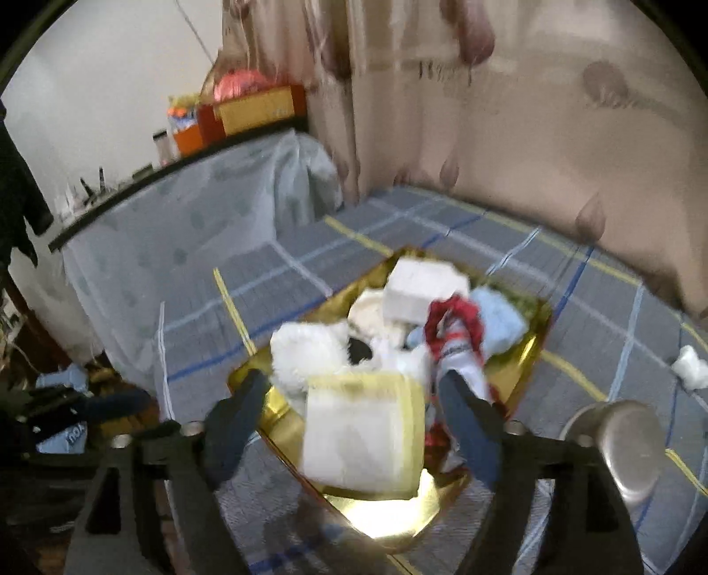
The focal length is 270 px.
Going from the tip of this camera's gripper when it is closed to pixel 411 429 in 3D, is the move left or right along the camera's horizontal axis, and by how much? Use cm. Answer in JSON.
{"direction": "right", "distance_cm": 2.9}

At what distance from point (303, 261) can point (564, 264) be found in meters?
0.379

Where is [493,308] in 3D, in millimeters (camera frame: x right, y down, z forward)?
(124, 7, 219)

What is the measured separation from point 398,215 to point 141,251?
2.336ft

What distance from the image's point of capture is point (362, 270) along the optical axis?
0.348 metres

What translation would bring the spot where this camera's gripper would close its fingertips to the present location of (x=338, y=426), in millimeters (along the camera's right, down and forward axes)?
(-9, 34, 11)

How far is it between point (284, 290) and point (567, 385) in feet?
1.088

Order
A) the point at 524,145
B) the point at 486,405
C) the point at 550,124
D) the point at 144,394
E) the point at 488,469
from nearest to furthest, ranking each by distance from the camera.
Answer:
the point at 488,469
the point at 486,405
the point at 144,394
the point at 550,124
the point at 524,145

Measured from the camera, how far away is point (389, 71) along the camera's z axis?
15.58 inches

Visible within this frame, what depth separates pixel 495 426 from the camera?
0.237 ft

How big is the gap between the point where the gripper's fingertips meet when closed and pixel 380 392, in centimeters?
2.1

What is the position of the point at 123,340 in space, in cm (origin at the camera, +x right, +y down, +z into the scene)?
(-73.2, 12.8, 63.2)

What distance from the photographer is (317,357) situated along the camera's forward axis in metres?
0.178

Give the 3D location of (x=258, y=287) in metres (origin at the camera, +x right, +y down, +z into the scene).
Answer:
(-0.126, -0.017, 0.348)

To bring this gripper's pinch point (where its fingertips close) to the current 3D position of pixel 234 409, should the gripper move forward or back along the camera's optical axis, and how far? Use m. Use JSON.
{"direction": "back", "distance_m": 0.046}

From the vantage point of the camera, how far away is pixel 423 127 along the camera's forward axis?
46.8 centimetres

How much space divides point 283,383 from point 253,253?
0.998 feet

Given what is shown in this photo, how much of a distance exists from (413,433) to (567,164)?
42.6 centimetres

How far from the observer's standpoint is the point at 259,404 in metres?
0.100

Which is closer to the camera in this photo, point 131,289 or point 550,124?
point 550,124

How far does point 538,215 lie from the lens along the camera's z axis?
1.188 feet

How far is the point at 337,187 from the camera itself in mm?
831

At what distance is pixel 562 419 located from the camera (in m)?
0.161

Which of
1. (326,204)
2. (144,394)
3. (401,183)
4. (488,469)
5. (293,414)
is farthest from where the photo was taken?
(326,204)

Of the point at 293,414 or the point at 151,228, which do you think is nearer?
the point at 293,414

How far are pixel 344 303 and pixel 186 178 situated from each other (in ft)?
2.236
